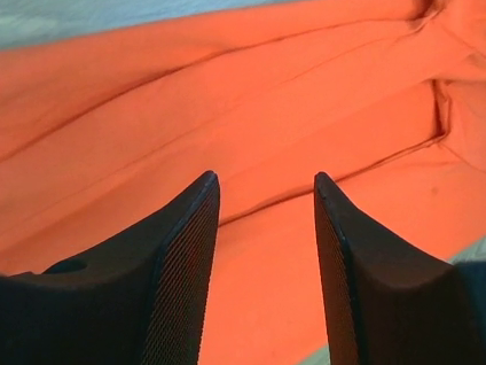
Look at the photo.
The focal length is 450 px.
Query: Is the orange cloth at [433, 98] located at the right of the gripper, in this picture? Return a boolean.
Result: true
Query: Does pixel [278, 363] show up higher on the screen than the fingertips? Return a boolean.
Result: False.
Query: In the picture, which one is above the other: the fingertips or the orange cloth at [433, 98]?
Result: The orange cloth at [433, 98] appears above the fingertips in the picture.
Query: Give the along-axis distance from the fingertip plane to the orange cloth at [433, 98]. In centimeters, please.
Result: Moving straight along its axis, the tool tip reaches the level of the orange cloth at [433, 98] after 16.4 centimeters.
